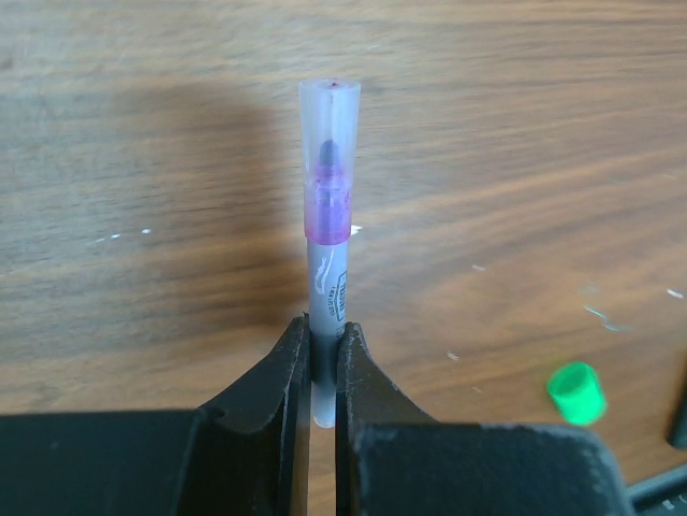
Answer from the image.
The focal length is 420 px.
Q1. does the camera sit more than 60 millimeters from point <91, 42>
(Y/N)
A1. Y

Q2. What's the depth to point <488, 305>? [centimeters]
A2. 20.4 centimeters

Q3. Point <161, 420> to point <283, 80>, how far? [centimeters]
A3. 13.0 centimeters

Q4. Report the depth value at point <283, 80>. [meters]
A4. 0.141 meters

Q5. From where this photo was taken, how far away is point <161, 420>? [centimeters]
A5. 3.6 centimeters

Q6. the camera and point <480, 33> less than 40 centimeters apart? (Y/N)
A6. Y

